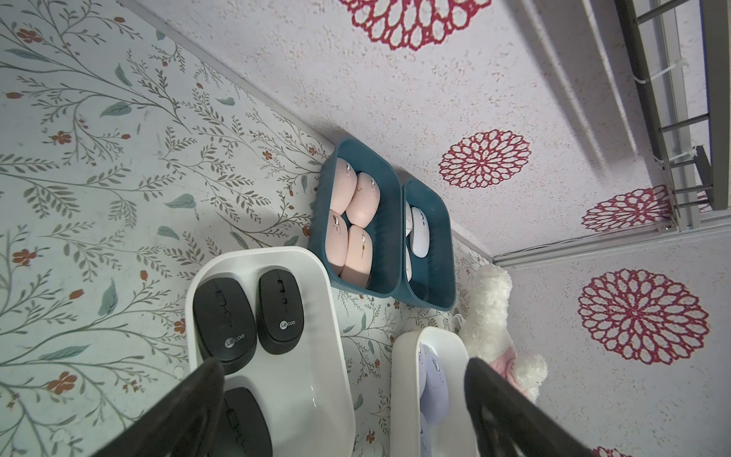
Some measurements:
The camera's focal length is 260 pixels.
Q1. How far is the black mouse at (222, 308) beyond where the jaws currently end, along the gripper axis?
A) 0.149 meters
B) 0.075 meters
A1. A

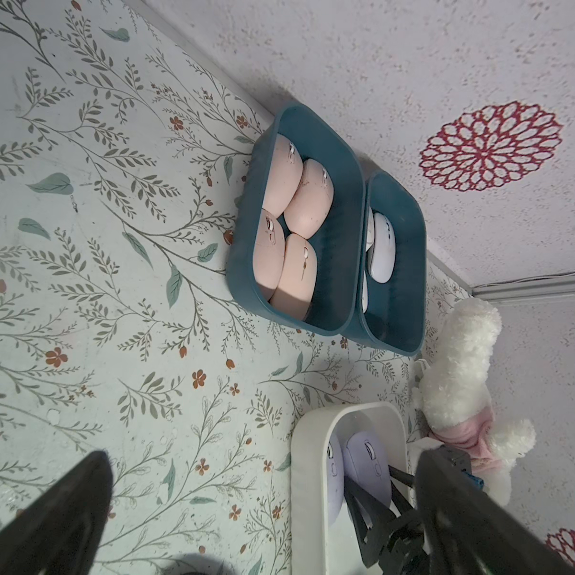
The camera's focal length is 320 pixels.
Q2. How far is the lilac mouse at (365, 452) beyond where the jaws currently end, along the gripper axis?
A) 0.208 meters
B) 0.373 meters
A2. A

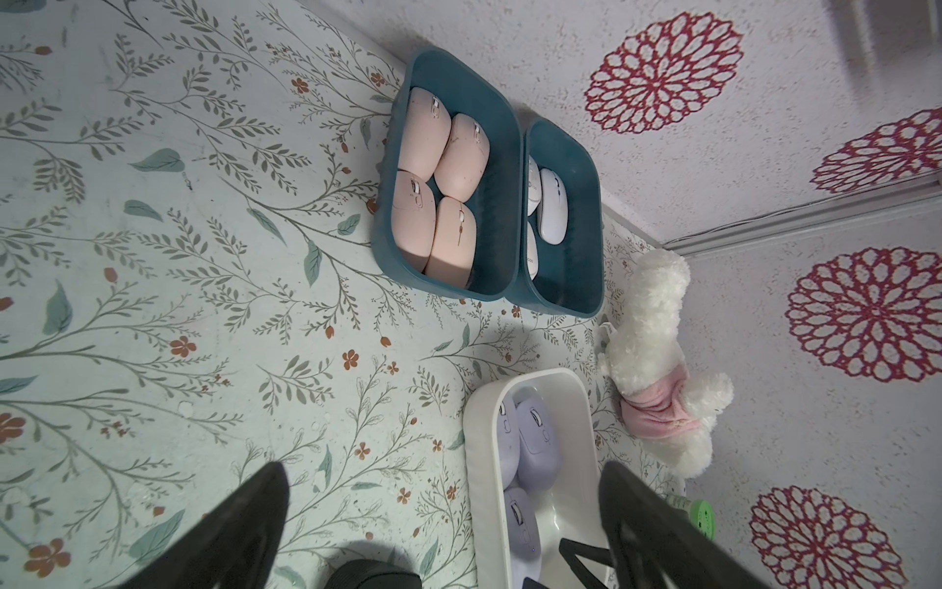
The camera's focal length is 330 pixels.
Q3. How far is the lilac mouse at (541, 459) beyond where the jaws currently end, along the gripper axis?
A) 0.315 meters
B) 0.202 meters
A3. B

